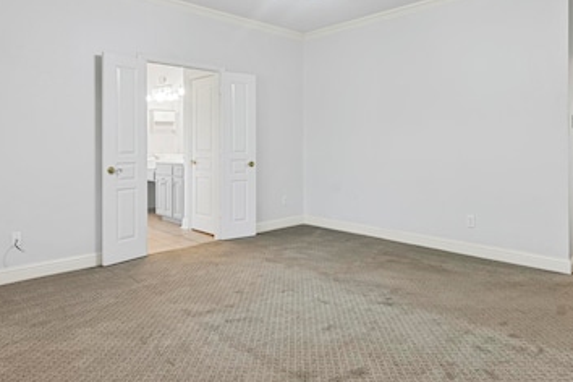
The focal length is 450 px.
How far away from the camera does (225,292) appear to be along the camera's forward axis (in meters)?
3.82

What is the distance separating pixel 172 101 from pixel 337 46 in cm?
391

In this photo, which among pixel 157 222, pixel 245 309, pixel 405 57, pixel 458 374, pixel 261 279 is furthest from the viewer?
pixel 157 222

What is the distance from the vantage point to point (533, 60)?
13.4ft

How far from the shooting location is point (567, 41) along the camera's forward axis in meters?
3.84

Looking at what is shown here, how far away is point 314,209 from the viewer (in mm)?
6526

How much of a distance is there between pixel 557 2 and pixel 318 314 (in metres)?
3.53

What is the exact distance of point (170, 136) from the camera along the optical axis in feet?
29.6

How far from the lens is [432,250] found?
16.5 ft

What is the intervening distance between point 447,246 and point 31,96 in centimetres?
444

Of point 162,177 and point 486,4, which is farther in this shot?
point 162,177

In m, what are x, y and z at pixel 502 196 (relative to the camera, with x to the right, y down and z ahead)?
(2.22, 0.05, 4.47)

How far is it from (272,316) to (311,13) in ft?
12.3

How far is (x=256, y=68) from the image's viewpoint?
5.89m

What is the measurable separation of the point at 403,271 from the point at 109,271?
9.24ft

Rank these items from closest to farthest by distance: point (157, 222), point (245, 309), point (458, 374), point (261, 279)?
point (458, 374) → point (245, 309) → point (261, 279) → point (157, 222)

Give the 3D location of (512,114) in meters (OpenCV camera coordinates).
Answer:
(2.28, -0.78, 4.30)

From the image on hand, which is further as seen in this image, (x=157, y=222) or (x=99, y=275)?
(x=157, y=222)

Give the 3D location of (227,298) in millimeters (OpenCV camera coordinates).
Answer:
(-453, 832, 3671)

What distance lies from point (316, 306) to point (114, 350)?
1.40m

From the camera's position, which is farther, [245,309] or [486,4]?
[486,4]

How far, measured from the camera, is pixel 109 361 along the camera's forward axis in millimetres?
2688

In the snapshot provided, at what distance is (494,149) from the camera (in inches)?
176
